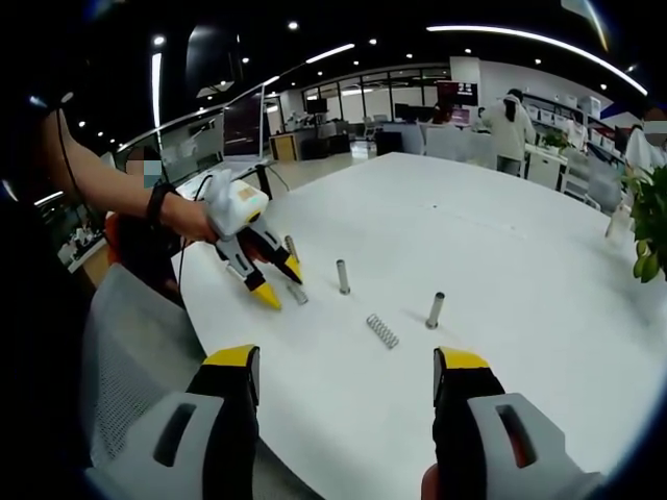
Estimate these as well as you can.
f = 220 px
### Range to point (355,285) in centimeters? Digits only.
34.5

### Check: point (436,120) nearer than 87 centimetres to camera?
Nope

### How far is point (510,216) from me, looking through this camera in centimeters? Digits only.
46.5

### what is distance of point (180,204) to the camera
[centimeters] Digits only.
25.8

### Do you think point (279,399) or point (324,284) is closer to the camera?
point (279,399)

### Estimate how far from the lens point (387,264) is. [centimeters] Digits only.
37.7

